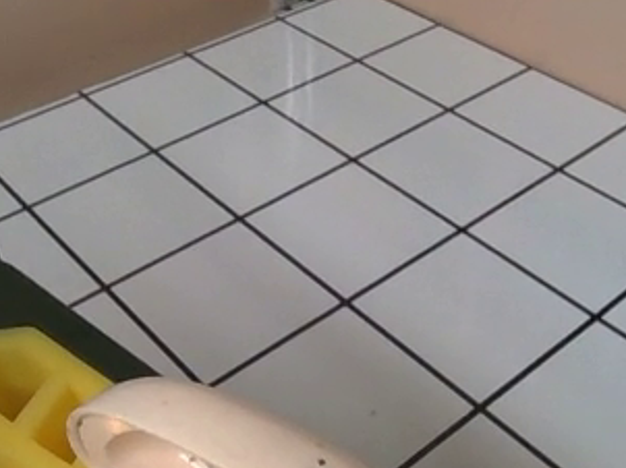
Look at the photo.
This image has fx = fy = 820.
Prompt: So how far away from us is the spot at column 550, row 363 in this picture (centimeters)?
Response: About 44 centimeters

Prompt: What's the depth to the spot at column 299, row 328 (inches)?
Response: About 18 inches

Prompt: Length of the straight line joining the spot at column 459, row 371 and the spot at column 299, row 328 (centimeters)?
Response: About 9 centimeters

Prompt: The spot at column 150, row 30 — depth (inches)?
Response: About 30 inches

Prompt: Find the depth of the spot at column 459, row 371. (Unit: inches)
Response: About 17 inches

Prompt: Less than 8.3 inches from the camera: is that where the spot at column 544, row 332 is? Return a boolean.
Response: False

